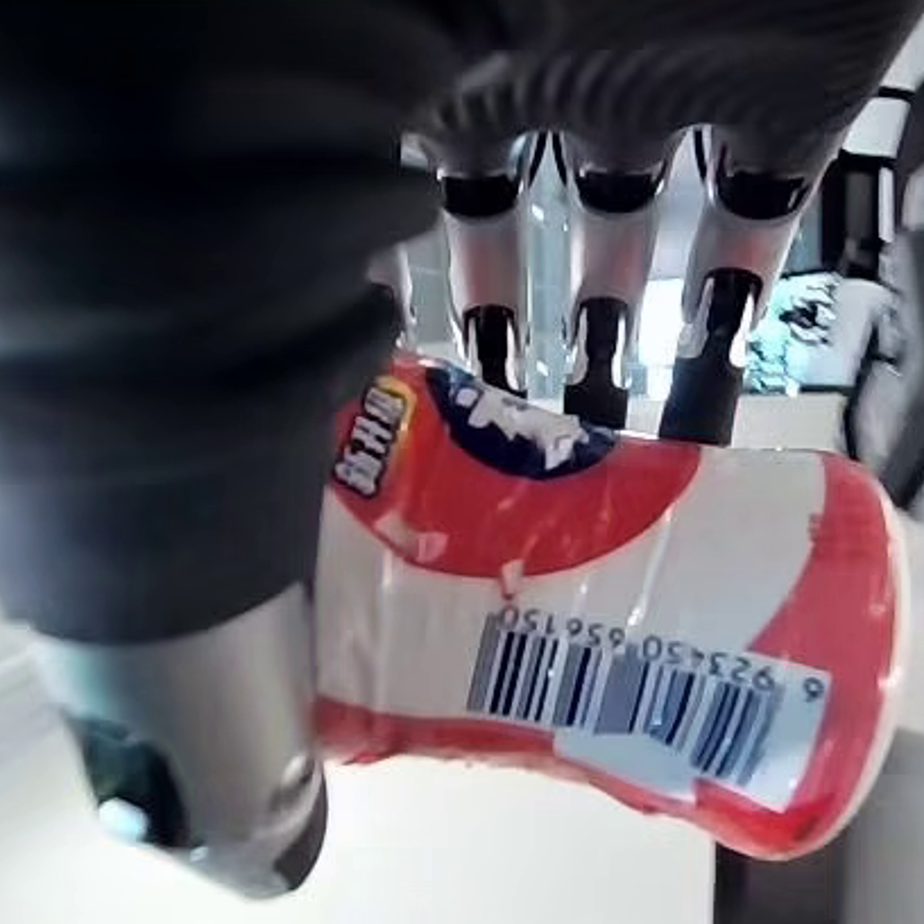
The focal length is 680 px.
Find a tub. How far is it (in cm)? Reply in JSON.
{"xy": [612, 630], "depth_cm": 10.0}
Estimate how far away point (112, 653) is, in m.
0.066
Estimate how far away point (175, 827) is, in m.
0.077
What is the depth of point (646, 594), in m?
0.101
